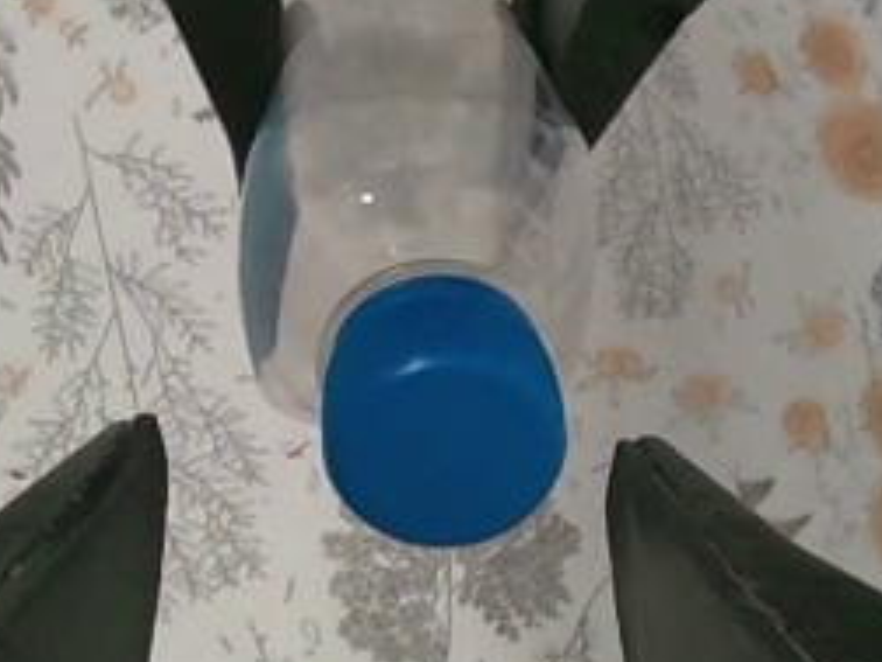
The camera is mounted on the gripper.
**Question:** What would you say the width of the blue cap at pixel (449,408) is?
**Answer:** 2.9 centimeters

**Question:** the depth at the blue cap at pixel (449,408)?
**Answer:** 16.4 centimeters

